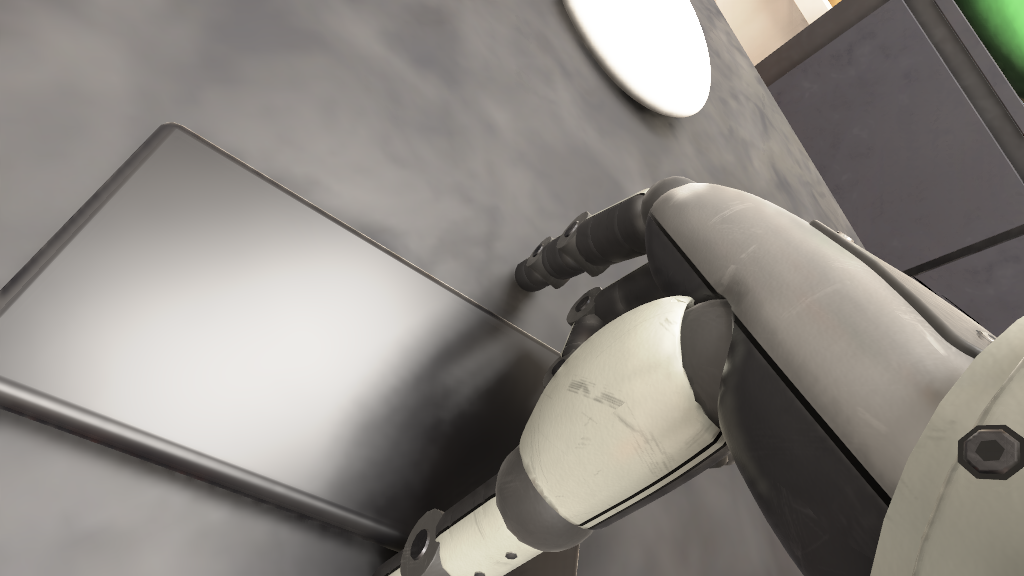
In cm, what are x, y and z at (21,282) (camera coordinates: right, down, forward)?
(-8.7, -0.1, 9.8)

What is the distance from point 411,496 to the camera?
0.410 ft

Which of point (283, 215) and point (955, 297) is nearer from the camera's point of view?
point (283, 215)

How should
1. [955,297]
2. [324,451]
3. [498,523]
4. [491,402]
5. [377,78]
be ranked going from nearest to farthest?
[498,523], [324,451], [491,402], [377,78], [955,297]

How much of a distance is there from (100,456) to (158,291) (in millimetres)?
32

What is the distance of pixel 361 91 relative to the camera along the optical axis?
17.9 cm

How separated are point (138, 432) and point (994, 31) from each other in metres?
1.79

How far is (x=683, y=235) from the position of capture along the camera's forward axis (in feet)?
0.30

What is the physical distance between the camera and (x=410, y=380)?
13.7 cm

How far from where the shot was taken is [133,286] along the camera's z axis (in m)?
0.11

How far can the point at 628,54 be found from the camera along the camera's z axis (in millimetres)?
280

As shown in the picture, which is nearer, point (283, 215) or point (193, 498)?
point (193, 498)

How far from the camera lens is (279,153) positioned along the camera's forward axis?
0.493 feet

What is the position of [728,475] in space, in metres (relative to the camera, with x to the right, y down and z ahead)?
(0.084, 0.073, 0.214)

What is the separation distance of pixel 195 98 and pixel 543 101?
0.471ft

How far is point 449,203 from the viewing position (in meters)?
0.18

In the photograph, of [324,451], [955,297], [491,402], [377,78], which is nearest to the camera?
[324,451]

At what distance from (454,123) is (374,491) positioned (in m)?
0.13

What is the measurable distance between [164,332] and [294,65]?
9.5 cm

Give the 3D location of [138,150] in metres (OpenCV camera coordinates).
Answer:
(-0.082, -0.030, 0.121)

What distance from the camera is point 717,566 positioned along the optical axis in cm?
18.9

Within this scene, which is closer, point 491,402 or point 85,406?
point 85,406

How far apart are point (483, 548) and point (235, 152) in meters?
0.11
